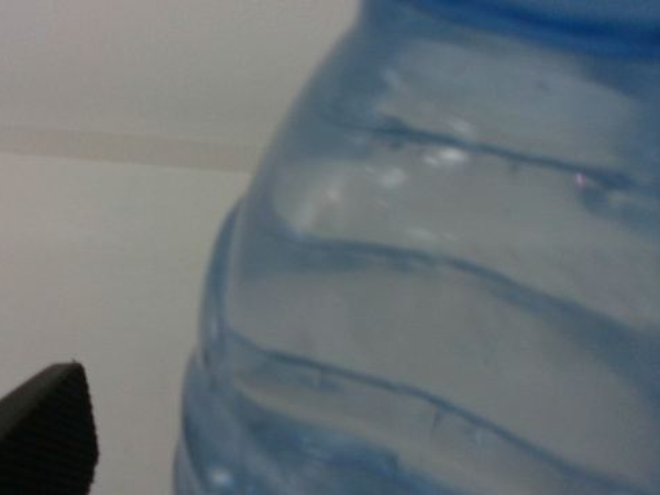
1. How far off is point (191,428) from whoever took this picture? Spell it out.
Eighteen centimetres
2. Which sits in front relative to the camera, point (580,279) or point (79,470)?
Point (79,470)
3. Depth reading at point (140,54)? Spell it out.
Thirty-two centimetres
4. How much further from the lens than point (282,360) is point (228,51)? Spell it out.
Ten centimetres
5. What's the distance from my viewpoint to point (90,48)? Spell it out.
Thirty-one centimetres
